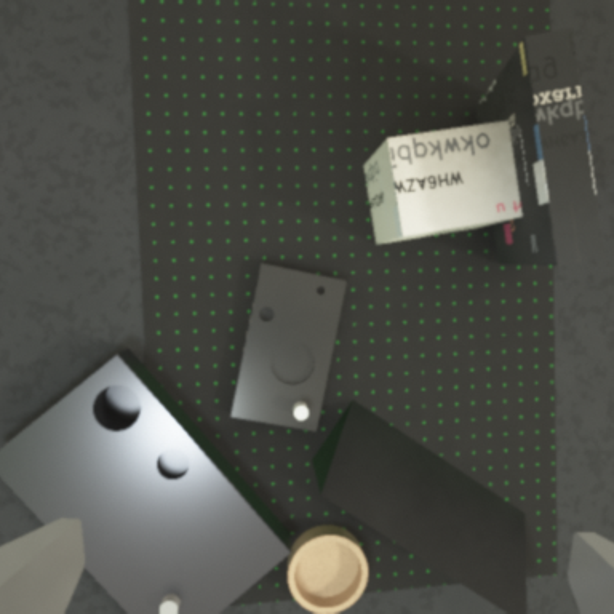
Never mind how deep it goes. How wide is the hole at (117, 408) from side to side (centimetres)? 2.7
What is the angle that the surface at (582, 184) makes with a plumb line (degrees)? 80
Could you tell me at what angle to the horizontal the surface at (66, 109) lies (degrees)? 0
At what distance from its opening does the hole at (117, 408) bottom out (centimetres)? 2.8
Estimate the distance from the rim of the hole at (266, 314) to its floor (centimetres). 0.5
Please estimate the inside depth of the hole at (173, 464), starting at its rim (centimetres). 1.1
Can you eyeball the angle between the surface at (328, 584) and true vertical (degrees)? 90
